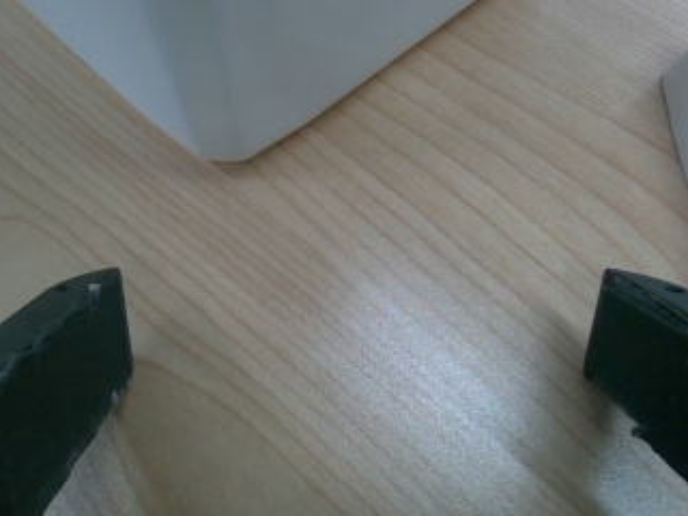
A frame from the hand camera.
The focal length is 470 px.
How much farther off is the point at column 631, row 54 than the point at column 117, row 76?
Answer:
1.7 inches
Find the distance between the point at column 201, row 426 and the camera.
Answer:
3.6 inches
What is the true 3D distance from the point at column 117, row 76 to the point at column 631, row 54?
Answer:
5.6 inches
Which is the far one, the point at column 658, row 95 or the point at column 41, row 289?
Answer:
The point at column 658, row 95
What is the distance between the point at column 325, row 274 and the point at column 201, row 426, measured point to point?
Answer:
1.6 inches
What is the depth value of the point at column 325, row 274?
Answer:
4.2 inches
